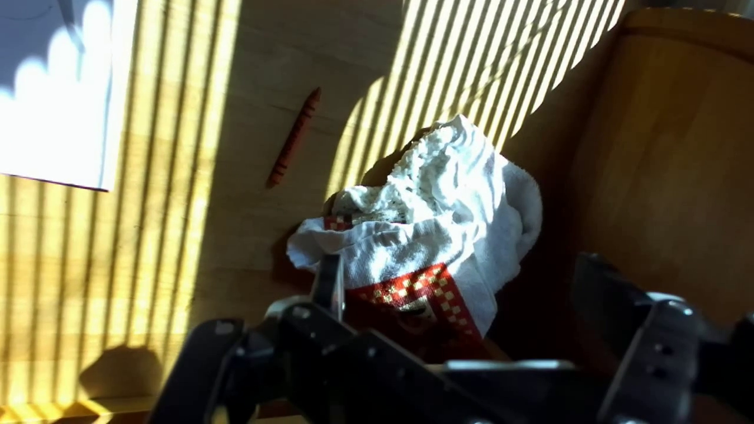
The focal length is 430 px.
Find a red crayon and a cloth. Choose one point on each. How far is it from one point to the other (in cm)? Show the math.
Red crayon: at (310, 105), depth ≈ 34.4 cm
Cloth: at (433, 233), depth ≈ 35.9 cm
Difference across the image ≈ 14.3 cm
Depth difference = 35.9 - 34.4 = 1.5 cm
Total distance = √(difference across the image² + depth difference²) = √(14.3² + 1.5²) = 14.4 cm
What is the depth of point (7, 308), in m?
0.31
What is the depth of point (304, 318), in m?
0.11
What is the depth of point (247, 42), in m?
0.32
